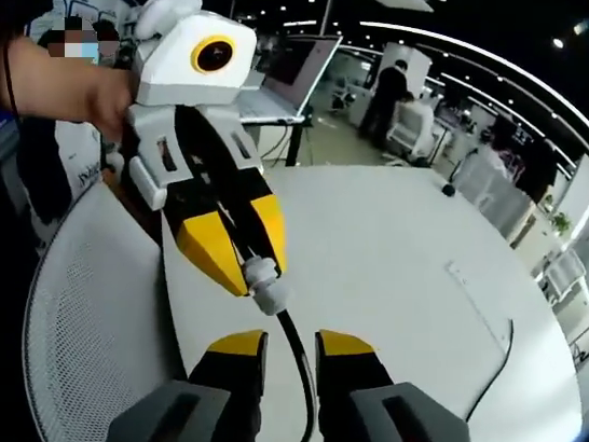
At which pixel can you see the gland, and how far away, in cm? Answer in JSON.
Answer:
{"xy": [265, 281], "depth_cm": 11.6}

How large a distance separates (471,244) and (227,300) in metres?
0.737

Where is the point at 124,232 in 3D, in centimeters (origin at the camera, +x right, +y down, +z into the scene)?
(-23.9, 1.6, 25.9)

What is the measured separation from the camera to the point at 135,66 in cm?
10.1

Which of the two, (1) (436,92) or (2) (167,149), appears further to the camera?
(1) (436,92)

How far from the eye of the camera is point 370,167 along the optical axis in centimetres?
77.7

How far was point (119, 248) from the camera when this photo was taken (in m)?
0.239

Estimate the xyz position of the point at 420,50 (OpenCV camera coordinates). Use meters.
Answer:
(2.797, -3.703, 3.363)

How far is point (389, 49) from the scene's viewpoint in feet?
12.226

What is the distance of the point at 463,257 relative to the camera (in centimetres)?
52.1

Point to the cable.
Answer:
[300,359]

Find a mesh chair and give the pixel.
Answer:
(92,332)

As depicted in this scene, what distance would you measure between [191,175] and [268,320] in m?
0.246

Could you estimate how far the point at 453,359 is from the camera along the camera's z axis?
0.285 meters

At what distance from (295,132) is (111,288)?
2.216 ft

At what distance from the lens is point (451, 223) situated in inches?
25.25

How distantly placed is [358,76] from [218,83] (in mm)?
5483

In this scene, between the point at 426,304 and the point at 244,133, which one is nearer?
the point at 244,133

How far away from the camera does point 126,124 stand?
11.1 centimetres
